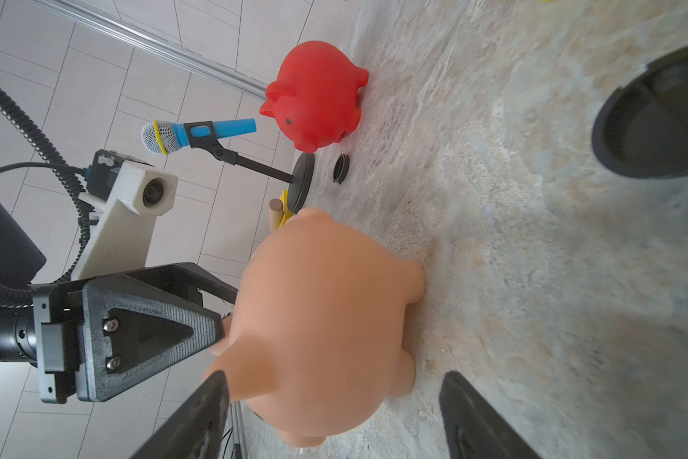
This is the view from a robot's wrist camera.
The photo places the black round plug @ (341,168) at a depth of 35.9 centimeters.
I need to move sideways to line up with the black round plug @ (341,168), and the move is 0.7 centimeters right.
